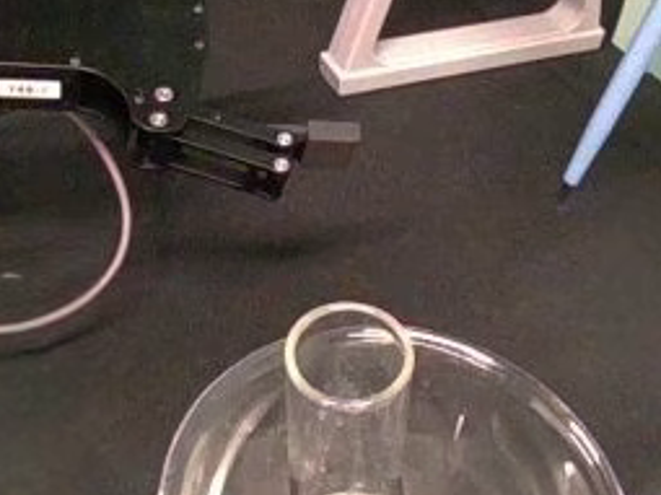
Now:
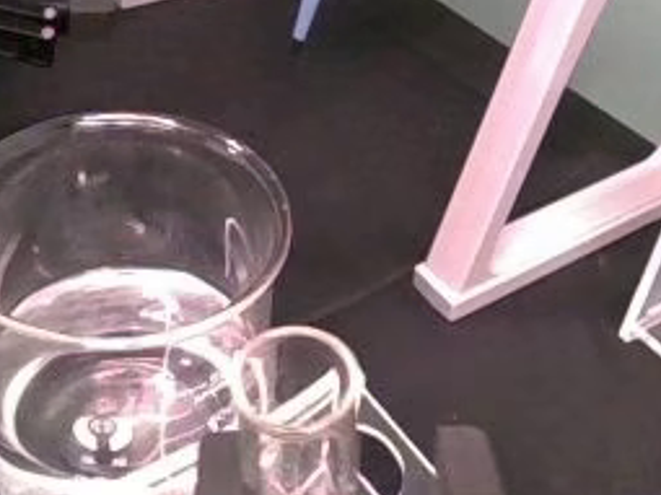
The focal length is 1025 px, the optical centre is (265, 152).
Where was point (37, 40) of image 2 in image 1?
[267, 171]
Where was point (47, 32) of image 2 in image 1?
[280, 163]
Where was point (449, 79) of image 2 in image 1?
out of view
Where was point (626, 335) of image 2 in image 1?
out of view
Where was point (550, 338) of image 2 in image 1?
out of view
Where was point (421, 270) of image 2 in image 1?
out of view
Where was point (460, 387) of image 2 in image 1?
out of view
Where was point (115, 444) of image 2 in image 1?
out of view
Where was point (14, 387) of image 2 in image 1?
out of view
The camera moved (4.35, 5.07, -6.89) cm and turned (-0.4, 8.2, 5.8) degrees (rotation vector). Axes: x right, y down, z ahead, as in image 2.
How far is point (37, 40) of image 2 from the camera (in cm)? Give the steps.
Same point in image 1: (267, 171)
Lens distortion: small
With the camera's turn undone = (267, 171) rotated by (0.4, -8.2, -5.8) degrees = (121, 171)
Parallax in y = 171 − 40 = 131 px
Pixels from centre = 171 − 152 = 19 px
Depth = (focal length × move down − pixels from centre × move ahead) / parallax = (1025 × 5.07 − 19 × (-6.89)) / 131 = (5196.75 − (-130.91)) / 131 = 5327.66 / 131 = 40.7 cm
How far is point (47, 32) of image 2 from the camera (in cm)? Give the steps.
Same point in image 1: (280, 163)
Lens distortion: small
With the camera's turn undone = (280, 163) rotated by (0.4, -8.2, -5.8) degrees = (134, 162)
Parallax in y = 162 − 32 = 130 px
Pixels from centre = 162 − 152 = 10 px
Depth = (focal length × move down − pixels from centre × move ahead) / parallax = (1025 × 5.07 − 10 × (-6.89)) / 130 = (5196.75 − (-68.9)) / 130 = 5265.65 / 130 = 40.5 cm
